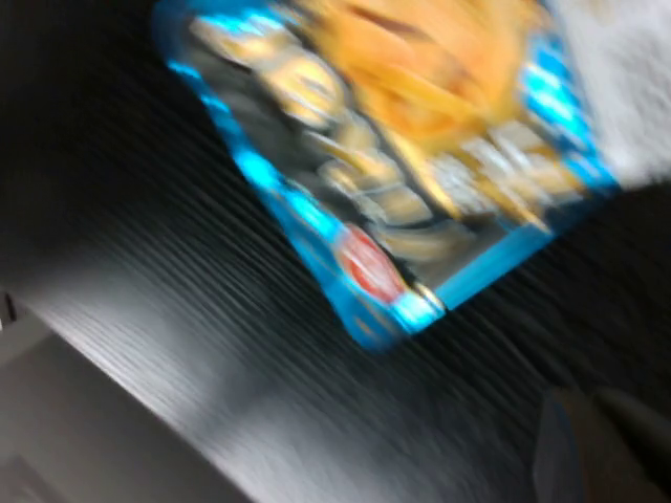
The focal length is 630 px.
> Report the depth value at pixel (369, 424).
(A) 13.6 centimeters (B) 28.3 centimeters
B
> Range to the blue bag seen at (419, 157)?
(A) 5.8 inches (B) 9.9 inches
B
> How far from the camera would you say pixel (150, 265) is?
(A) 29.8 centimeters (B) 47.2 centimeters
A
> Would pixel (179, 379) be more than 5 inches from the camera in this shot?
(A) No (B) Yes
B
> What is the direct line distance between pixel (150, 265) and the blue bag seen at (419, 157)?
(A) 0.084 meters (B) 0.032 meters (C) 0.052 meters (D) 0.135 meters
D
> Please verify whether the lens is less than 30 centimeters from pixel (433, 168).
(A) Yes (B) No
A
